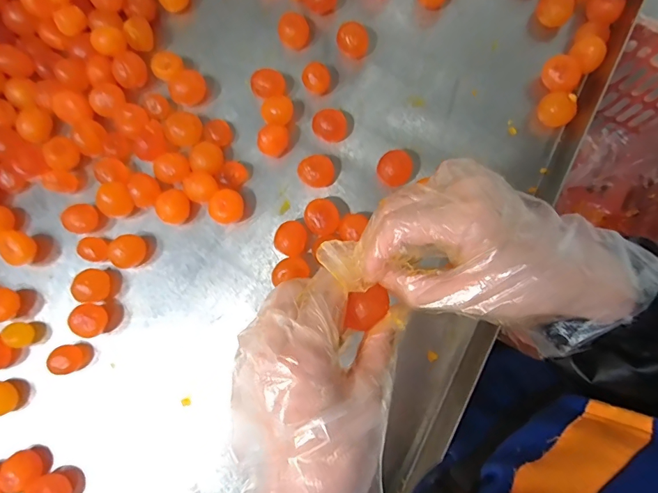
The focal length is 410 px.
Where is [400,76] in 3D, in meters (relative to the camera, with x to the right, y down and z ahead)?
(0.070, -0.167, 0.408)

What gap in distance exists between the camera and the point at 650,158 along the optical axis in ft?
2.238

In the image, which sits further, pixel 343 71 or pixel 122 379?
pixel 343 71

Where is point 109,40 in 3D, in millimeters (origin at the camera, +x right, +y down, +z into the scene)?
(-208, -195, 391)

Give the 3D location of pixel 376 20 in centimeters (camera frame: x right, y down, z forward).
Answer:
(4.8, -22.9, 41.9)

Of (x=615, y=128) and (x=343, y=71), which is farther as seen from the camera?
(x=615, y=128)

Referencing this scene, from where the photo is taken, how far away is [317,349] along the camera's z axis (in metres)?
0.203

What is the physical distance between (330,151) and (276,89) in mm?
78

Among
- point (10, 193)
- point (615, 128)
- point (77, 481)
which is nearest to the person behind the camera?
point (77, 481)

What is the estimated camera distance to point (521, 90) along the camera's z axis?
1.325 feet

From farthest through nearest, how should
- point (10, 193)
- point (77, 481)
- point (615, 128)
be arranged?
point (615, 128)
point (10, 193)
point (77, 481)

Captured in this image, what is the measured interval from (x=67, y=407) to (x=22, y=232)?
0.536 ft

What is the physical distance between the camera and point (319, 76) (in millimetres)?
387

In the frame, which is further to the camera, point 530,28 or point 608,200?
point 608,200

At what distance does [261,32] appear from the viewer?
41.5cm

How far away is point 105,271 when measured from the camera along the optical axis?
37.9cm

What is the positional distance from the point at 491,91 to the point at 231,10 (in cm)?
27.4

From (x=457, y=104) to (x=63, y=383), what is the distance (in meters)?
0.449

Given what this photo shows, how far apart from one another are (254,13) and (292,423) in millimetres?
396

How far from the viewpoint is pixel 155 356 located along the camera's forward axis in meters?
0.372

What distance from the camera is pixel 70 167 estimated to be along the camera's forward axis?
388 mm

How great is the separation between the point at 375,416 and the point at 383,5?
39.5 cm

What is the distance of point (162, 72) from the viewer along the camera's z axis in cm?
40.0
